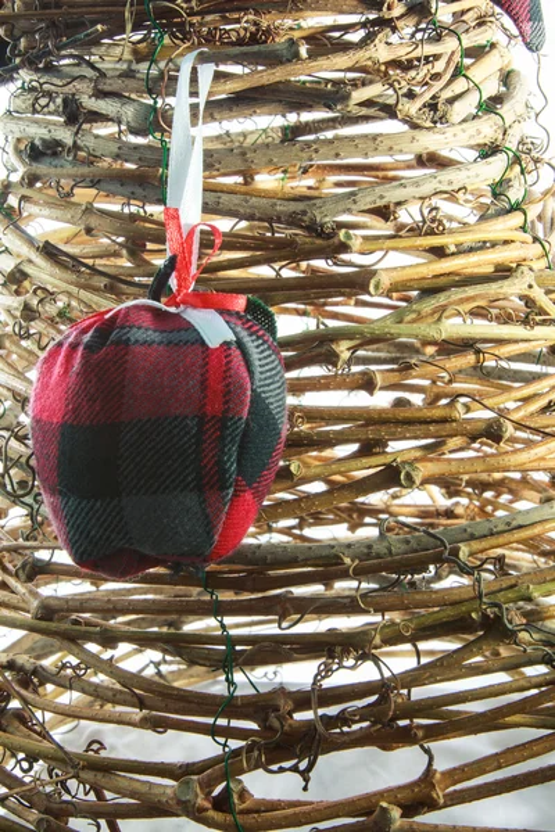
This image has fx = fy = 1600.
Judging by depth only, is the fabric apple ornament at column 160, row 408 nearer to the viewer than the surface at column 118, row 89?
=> yes
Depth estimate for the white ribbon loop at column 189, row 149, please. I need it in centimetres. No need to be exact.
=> 49 cm
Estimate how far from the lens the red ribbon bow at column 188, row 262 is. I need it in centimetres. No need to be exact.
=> 49 cm
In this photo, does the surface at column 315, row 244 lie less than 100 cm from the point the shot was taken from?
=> yes
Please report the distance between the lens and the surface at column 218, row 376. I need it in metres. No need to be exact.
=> 0.46 m
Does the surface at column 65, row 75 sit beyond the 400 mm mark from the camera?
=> yes
